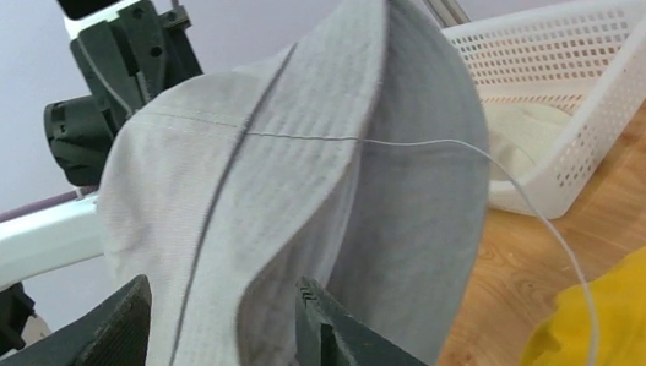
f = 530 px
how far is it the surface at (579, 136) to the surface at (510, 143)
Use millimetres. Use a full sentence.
distance from the surface at (579, 136) to the surface at (510, 143) is roughly 129 mm
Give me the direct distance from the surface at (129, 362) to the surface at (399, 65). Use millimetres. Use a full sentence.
A string stretched from the surface at (129, 362) to the surface at (399, 65) would measure 151 mm.
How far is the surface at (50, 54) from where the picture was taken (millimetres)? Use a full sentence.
The camera is separated from the surface at (50, 54) by 714 mm.
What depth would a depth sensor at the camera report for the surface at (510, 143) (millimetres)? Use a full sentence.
The estimated depth of the surface at (510, 143) from the camera is 678 mm.
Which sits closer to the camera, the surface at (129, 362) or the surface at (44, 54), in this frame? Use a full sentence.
Measured from the camera, the closer of the surface at (129, 362) and the surface at (44, 54) is the surface at (129, 362).
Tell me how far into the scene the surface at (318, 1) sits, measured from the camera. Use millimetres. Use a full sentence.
The camera is separated from the surface at (318, 1) by 851 mm.
